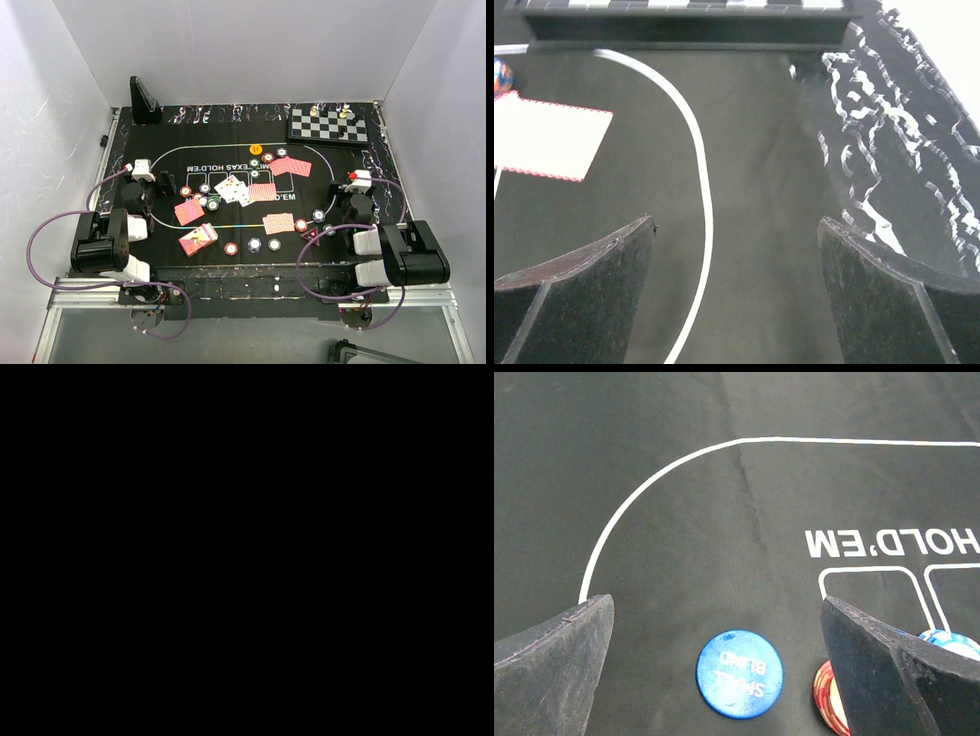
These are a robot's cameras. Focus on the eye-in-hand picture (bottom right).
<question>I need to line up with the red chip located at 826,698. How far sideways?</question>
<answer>0.057 m right</answer>
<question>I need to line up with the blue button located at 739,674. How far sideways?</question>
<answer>0.012 m right</answer>
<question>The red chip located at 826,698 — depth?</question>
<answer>0.186 m</answer>
